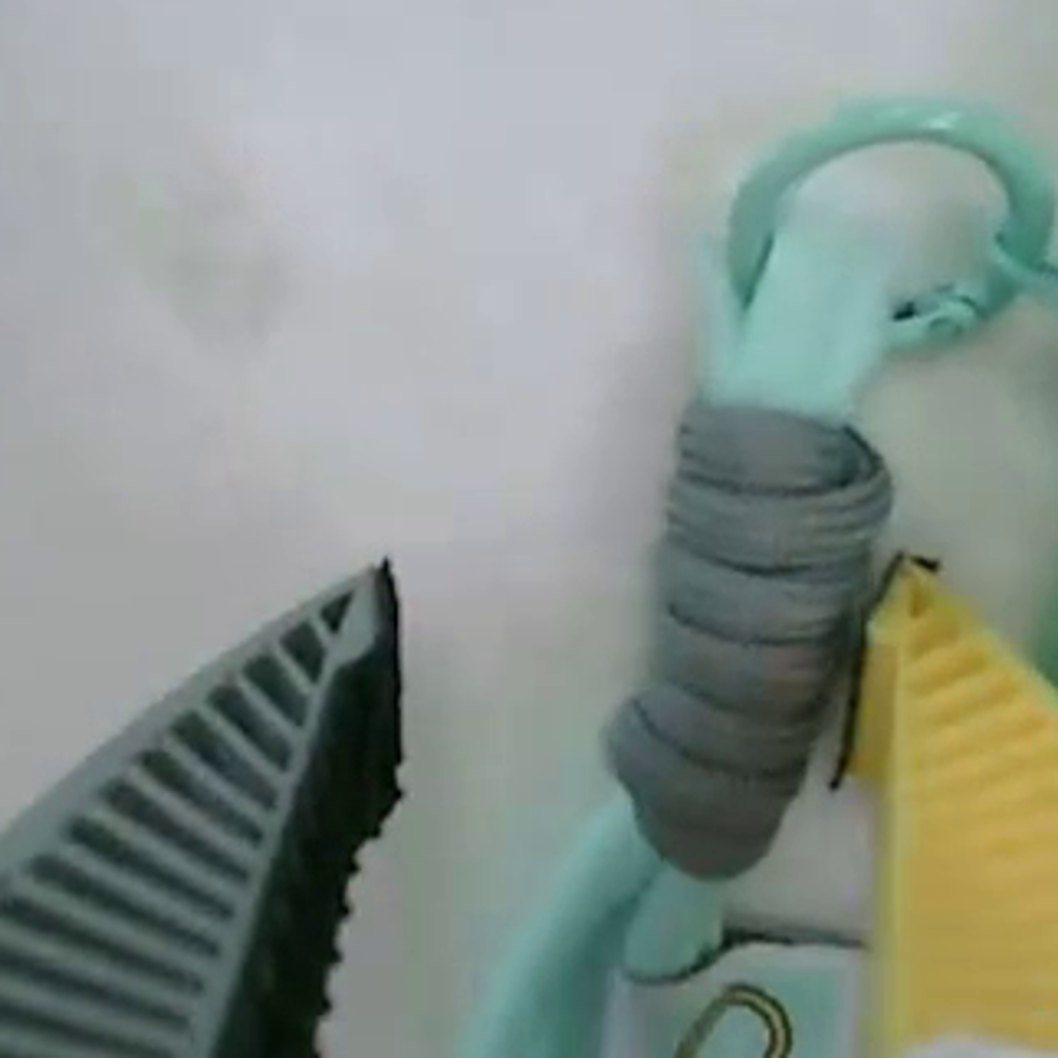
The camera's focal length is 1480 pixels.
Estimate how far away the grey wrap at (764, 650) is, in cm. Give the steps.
Physical size ≈ 1.4 cm
Edges: (659, 625), (835, 667)
Size in the image = √((835 − 659)² + (667 − 625)²) = 181 px
Depth = focal length × physical size ÷ size in the image = 1480 × 1.4 ÷ 181 = 11.4 cm
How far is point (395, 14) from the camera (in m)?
0.128
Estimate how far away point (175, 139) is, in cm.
13.8
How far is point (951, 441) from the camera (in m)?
0.126
